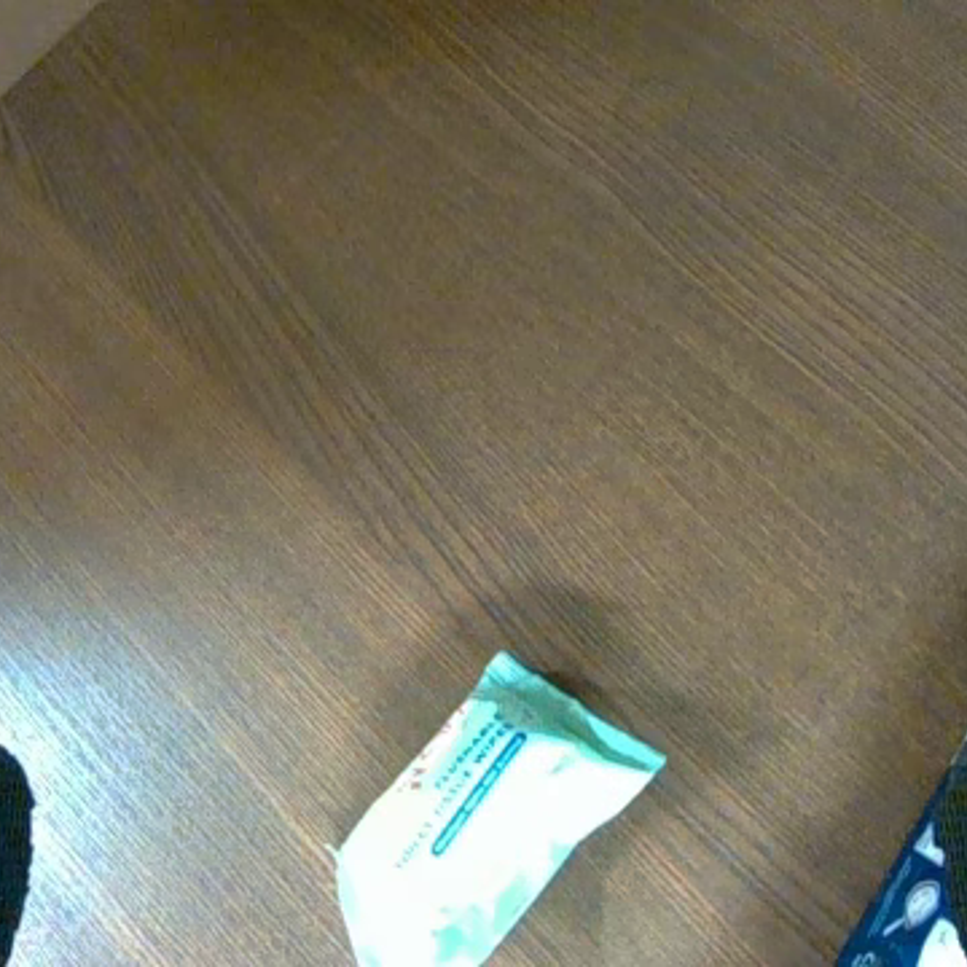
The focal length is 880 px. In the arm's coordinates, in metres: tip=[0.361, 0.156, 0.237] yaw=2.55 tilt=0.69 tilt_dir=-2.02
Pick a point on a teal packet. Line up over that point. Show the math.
Teal packet: pixel (525, 774)
Going straight down, the gripper lands at: (580, 722)
Error right in the image ≈ -0.018 m
Error up in the image ≈ -0.017 m
Image right, in the arm's axes = (cos(yaw), sin(yaw)) = (cos(2.55), sin(2.55)) = (-0.830, 0.558)
Image up, in the arm's axes = (-sin(yaw), cos(yaw)) = (-0.558, -0.830)
Move = error right · image right + error up · image up = -0.018 · (-0.830, 0.558) + (-0.017) · (-0.558, -0.830) = (0.024, 0.004) m
Goal = tip + move = (0.361, 0.156) + (0.024, 0.004) = (0.385, 0.160) m
Distance to move = √(0.024² + 0.004²) = 0.024 m
Lined up to begin with (within 0.02 m)? 0.024 ≥ 0.02, so no
